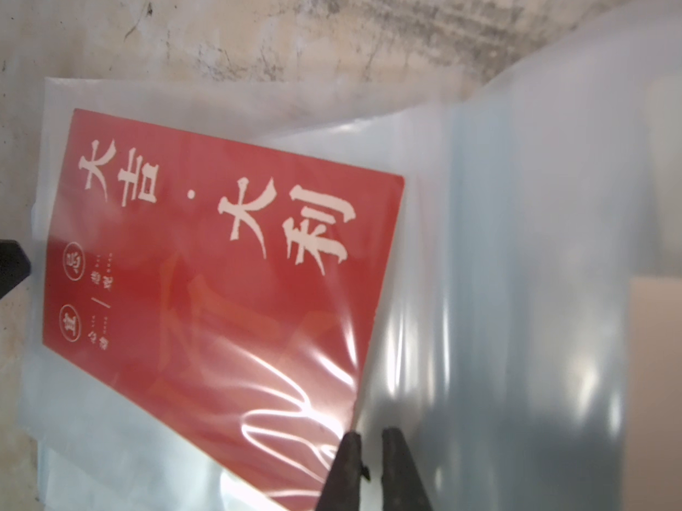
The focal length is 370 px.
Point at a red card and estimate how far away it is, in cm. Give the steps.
Pixel: (217, 245)
Edge pixels: (179, 432), (239, 143)
Size in the image = sqrt((239 - 179)**2 + (432 - 143)**2) = 295 px
Real size ~ 9.3 cm
Distance from the camera = focal length * real size / size in the image = 370 * 9.3 / 295 = 11.7 cm
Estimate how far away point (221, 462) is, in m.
0.120
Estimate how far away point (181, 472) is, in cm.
13.5
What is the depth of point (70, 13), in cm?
18.4
